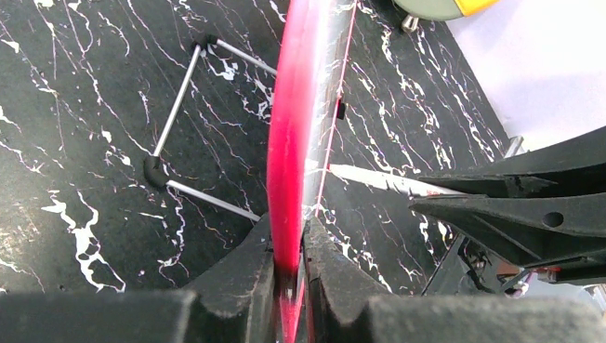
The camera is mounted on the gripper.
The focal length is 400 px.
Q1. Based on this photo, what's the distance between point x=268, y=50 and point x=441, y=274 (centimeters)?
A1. 33.6 centimeters

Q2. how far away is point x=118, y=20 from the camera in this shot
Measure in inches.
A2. 12.6 inches

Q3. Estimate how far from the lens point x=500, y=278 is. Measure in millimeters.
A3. 565 millimeters

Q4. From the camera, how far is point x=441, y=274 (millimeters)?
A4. 496 millimeters

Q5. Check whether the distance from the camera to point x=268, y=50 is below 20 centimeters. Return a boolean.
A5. false

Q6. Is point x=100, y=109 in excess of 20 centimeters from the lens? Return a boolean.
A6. true

